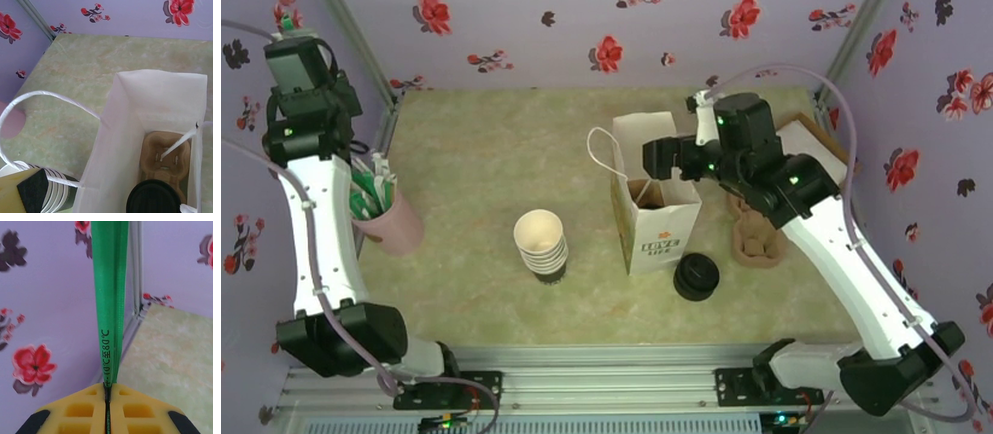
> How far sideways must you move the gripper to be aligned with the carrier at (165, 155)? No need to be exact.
Approximately 3 inches to the right.
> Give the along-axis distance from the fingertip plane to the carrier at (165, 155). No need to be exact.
The carrier at (165, 155) is 10 inches ahead.
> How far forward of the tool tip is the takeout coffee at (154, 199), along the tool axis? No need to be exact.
4 inches ahead.
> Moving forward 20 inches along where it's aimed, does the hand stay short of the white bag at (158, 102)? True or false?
false
